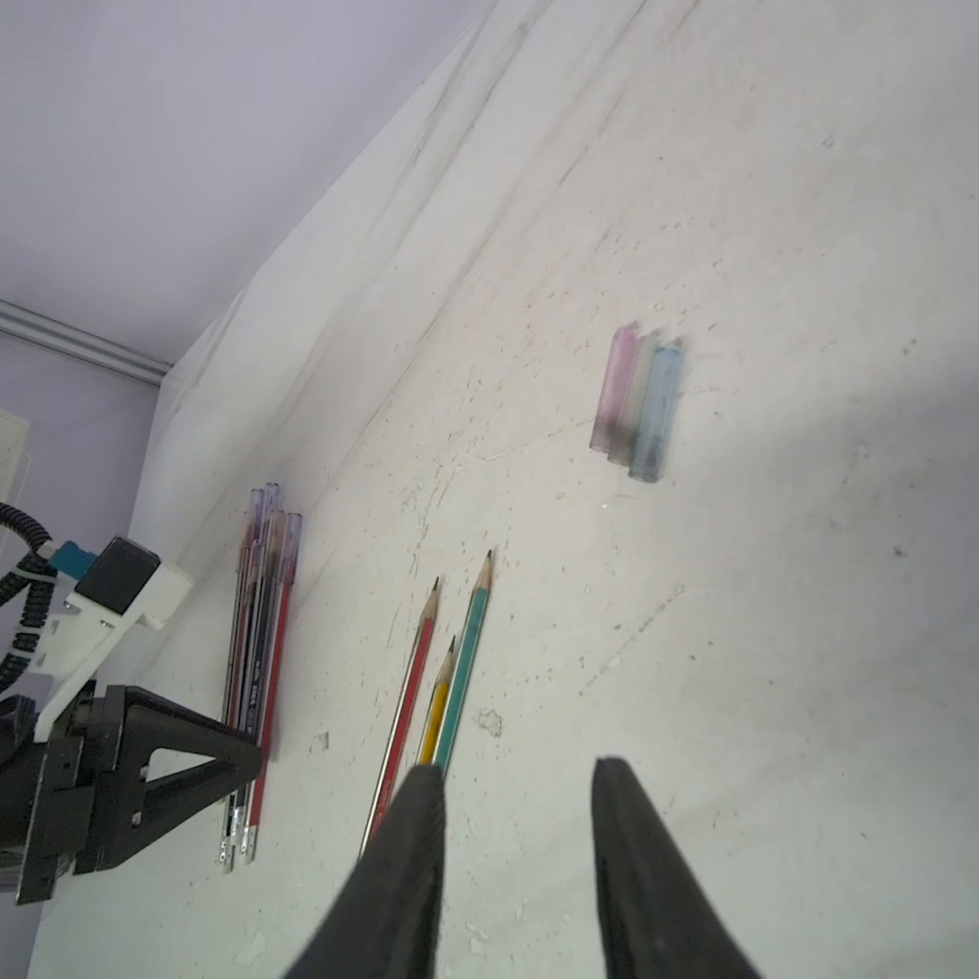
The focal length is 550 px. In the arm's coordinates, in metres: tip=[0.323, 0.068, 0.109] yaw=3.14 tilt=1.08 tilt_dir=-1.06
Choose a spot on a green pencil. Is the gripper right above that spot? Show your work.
Green pencil: at (485, 576)
Going straight down, the gripper lands at: (736, 771)
Gap right in the picture ≈ -0.098 m
Gap up in the picture ≈ 0.069 m
Picture right, in the arm's axes = (cos(yaw), sin(yaw)) = (cos(3.14), sin(3.14)) = (-1.000, 0.002)
Picture up, in the arm's axes = (-sin(yaw), cos(yaw)) = (-0.002, -1.000)
Move = gap right · picture right + gap up · picture up = -0.098 · (-1.000, 0.002) + 0.069 · (-0.002, -1.000) = (0.098, -0.069) m
Target = tip + move = (0.323, 0.068) + (0.098, -0.069) = (0.421, -0.001) m
Distance to move = √(0.098² + (-0.069)²) = 0.120 m
Lined up (within 0.02 m)? 0.120 ≥ 0.02, so no
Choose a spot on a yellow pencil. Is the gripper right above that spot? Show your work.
Yellow pencil: at (447, 671)
Going straight down, the gripper lands at: (736, 771)
Gap right in the picture ≈ -0.123 m
Gap up in the picture ≈ 0.034 m
Picture right, in the arm's axes = (cos(yaw), sin(yaw)) = (cos(3.14), sin(3.14)) = (-1.000, 0.002)
Picture up, in the arm's axes = (-sin(yaw), cos(yaw)) = (-0.002, -1.000)
Move = gap right · picture right + gap up · picture up = -0.123 · (-1.000, 0.002) + 0.034 · (-0.002, -1.000) = (0.123, -0.034) m
Target = tip + move = (0.323, 0.068) + (0.123, -0.034) = (0.446, 0.034) m
Distance to move = √(0.123² + (-0.034)²) = 0.128 m
Lined up (within 0.02 m)? 0.128 ≥ 0.02, so no
